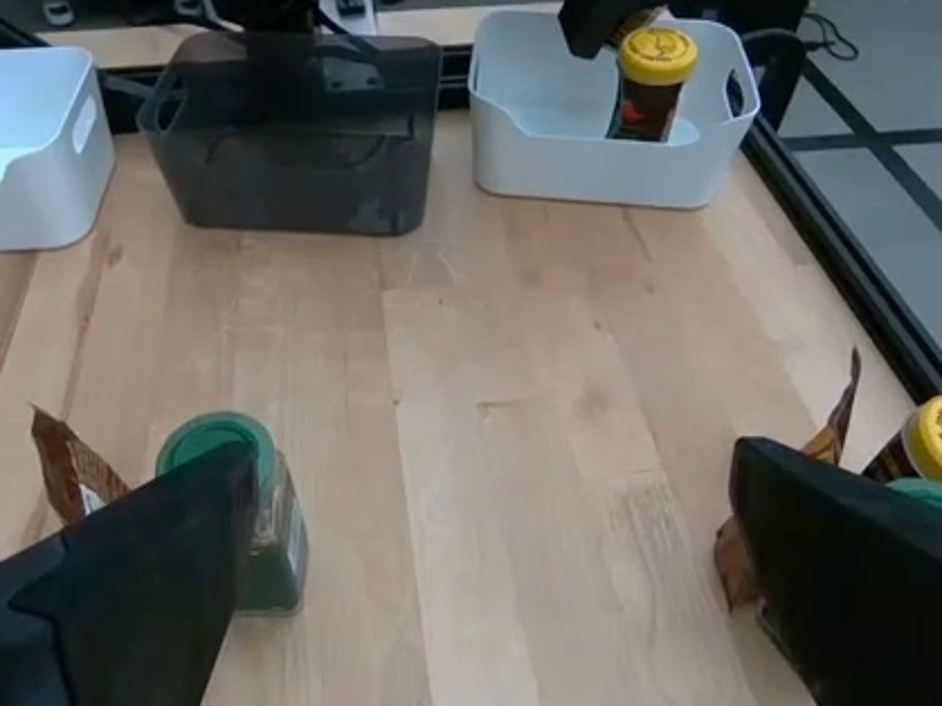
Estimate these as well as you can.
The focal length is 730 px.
If I exchange the positions of the green-lidded jar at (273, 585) and the brown packet at (832, 430), which way does the green-lidded jar travel in this photo, right or left? Answer: Right
Would you need to subtract from the green-lidded jar's x-coordinate to reach the centre's x? Answer: No
If this image were spun half a turn, would the gripper appear right of the brown packet at (832, 430)? Answer: Yes
Ranked by vertical place in the image, with rank 1 nearest the top edge, which of the brown packet at (832, 430) or the green-lidded jar has the lower-numbered rank? Answer: The brown packet
If the gripper ignored the item closer to the image's bottom edge, which of the brown packet at (832, 430) or the green-lidded jar would it pick? Answer: The brown packet
